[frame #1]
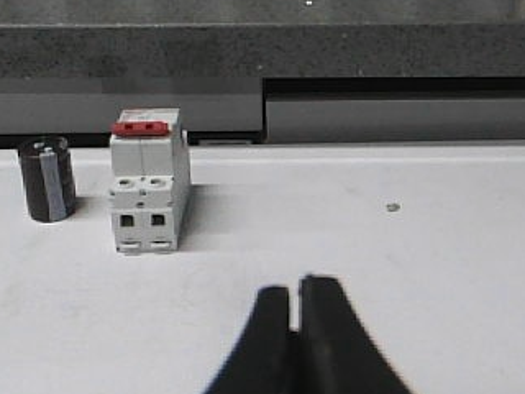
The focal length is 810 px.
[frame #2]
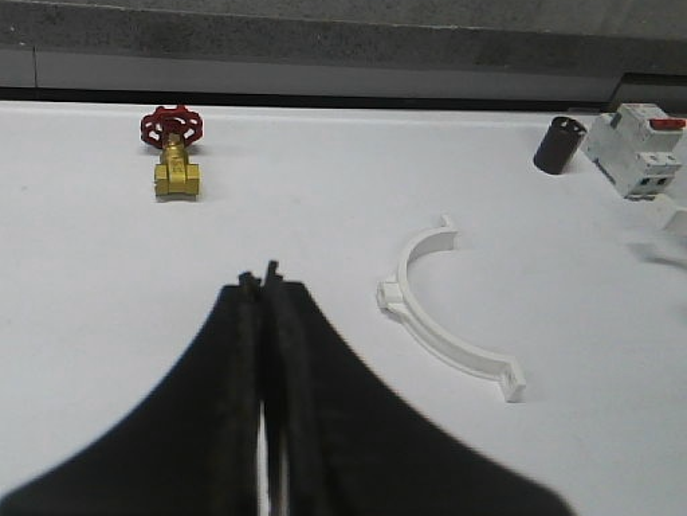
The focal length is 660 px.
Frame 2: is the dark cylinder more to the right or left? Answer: right
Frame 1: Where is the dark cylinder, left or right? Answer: left
